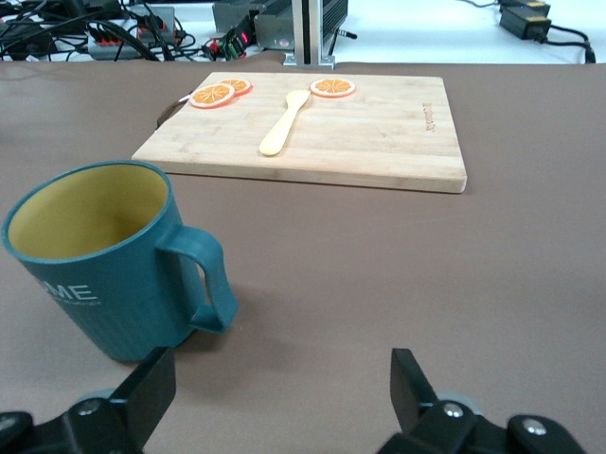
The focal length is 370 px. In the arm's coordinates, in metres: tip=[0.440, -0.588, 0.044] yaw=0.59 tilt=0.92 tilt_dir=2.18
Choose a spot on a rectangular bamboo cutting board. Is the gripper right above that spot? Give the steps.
Rectangular bamboo cutting board: pixel (388, 134)
Spot straight below the gripper: (291, 415)
Gap right in the image ≈ 0.098 m
Gap up in the image ≈ 0.272 m
Image right, in the arm's axes = (cos(yaw), sin(yaw)) = (cos(0.59), sin(0.59)) = (0.831, 0.556)
Image up, in the arm's axes = (-sin(yaw), cos(yaw)) = (-0.556, 0.831)
Move = gap right × image right + gap up × image up = 0.098 × (0.831, 0.556) + 0.272 × (-0.556, 0.831) = (-0.070, 0.281) m
Goal = tip + move = (0.440, -0.588) + (-0.070, 0.281) = (0.370, -0.307) m
Length of the move = √((-0.070)² + 0.281²) = 0.290 m
Lined up (within 0.02 m)? 0.290 ≥ 0.02, so no
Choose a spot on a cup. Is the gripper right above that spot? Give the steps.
Cup: pixel (99, 234)
Spot straight below the gripper: (291, 415)
Gap right in the image ≈ -0.125 m
Gap up in the image ≈ 0.098 m
Image right, in the arm's axes = (cos(yaw), sin(yaw)) = (cos(0.59), sin(0.59)) = (0.831, 0.556)
Image up, in the arm's axes = (-sin(yaw), cos(yaw)) = (-0.556, 0.831)
Move = gap right × image right + gap up × image up = -0.125 × (0.831, 0.556) + 0.098 × (-0.556, 0.831) = (-0.158, 0.012) m
Goal = tip + move = (0.440, -0.588) + (-0.158, 0.012) = (0.282, -0.576) m
Length of the move = √((-0.158)² + 0.012²) = 0.158 m
Lined up (within 0.02 m)? 0.158 ≥ 0.02, so no
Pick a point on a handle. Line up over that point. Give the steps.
Handle: pixel (194, 243)
Spot straight below the gripper: (291, 415)
Gap right in the image ≈ -0.044 m
Gap up in the image ≈ 0.053 m
Image right, in the arm's axes = (cos(yaw), sin(yaw)) = (cos(0.59), sin(0.59)) = (0.831, 0.556)
Image up, in the arm's axes = (-sin(yaw), cos(yaw)) = (-0.556, 0.831)
Move = gap right × image right + gap up × image up = -0.044 × (0.831, 0.556) + 0.053 × (-0.556, 0.831) = (-0.066, 0.020) m
Goal = tip + move = (0.440, -0.588) + (-0.066, 0.020) = (0.374, -0.568) m
Length of the move = √((-0.066)² + 0.020²) = 0.069 m
Lined up before the move (within 0.02 m)? 0.069 ≥ 0.02, so no
